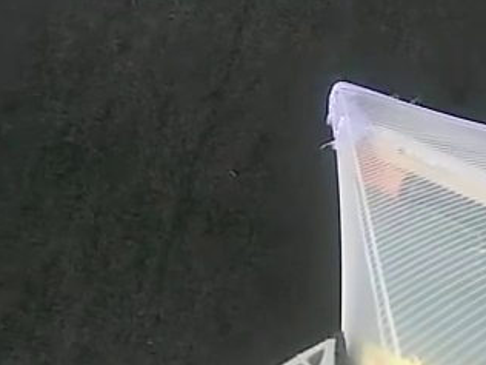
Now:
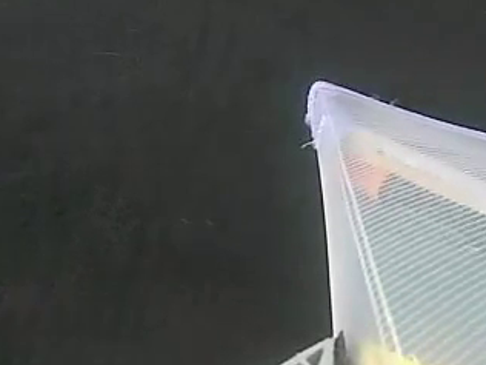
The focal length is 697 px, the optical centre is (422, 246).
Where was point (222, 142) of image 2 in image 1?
[263, 92]
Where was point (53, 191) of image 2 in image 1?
[90, 137]
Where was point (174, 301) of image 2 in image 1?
[211, 254]
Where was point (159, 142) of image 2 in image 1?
[199, 90]
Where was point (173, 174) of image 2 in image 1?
[212, 124]
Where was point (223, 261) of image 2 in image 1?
[262, 215]
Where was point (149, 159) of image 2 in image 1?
[189, 107]
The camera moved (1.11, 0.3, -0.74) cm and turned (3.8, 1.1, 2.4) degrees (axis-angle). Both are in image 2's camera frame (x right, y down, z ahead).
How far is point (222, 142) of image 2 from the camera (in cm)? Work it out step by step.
Same point in image 1: (263, 92)
Lens distortion: small
Without the rotation = (263, 92) rotated by (-3.8, -1.1, -2.4) degrees = (246, 146)
Disparity in x = 246 − 222 = 24 px
Pixels from centre = 246 − 422 = -176 px
Depth = (focal length × move right − pixels from centre × move ahead) ÷ disparity = (697 × 1.11 − (-176) × (-0.74)) ÷ 24 = (773.67 − 130.24) ÷ 24 = 643.43 ÷ 24 = 26.8 cm
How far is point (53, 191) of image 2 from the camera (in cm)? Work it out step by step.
Same point in image 1: (90, 137)
Lens distortion: small
Without the rotation = (90, 137) rotated by (-3.8, -1.1, -2.4) degrees = (73, 197)
Disparity in x = 73 − 53 = 20 px
Pixels from centre = 73 − 422 = -349 px
Depth = (focal length × move right − pixels from centre × move ahead) ÷ disparity = (697 × 1.11 − (-349) × (-0.74)) ÷ 20 = (773.67 − 258.26) ÷ 20 = 515.41 ÷ 20 = 25.8 cm
